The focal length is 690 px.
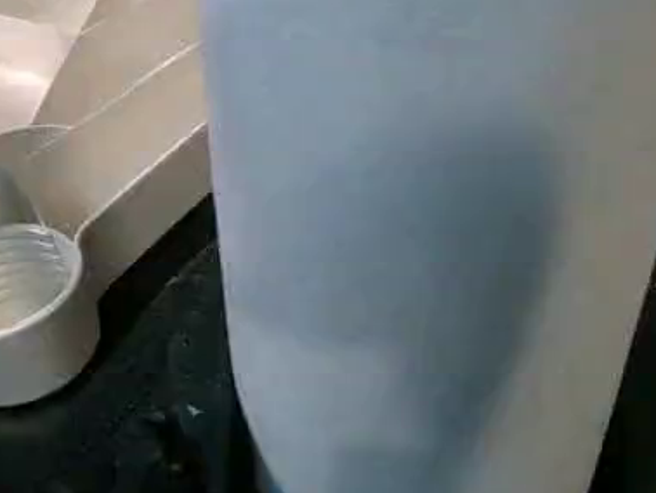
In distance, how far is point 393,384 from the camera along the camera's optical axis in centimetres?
5.8

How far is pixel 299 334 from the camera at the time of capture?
0.194 ft

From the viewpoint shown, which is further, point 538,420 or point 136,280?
point 136,280

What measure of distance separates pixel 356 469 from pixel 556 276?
0.084 ft

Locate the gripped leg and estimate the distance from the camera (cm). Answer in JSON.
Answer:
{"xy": [465, 190], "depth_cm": 4.9}

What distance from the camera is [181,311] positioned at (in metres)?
0.078

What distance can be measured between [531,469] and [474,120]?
36 millimetres

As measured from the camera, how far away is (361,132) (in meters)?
0.048

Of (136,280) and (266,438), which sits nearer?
(266,438)

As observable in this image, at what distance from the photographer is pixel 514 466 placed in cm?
6.4

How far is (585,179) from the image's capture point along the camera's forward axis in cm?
5.0

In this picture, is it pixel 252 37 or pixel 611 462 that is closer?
pixel 252 37

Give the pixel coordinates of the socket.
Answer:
(0, 311)

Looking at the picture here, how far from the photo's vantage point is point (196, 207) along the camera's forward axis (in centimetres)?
29.5

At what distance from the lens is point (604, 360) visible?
63 mm

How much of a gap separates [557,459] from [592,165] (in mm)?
31

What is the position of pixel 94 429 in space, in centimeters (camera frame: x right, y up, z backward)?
(-2.2, -1.7, -6.6)

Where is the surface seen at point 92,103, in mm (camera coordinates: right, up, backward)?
(-114, 70, -334)

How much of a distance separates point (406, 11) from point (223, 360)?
1.68 inches
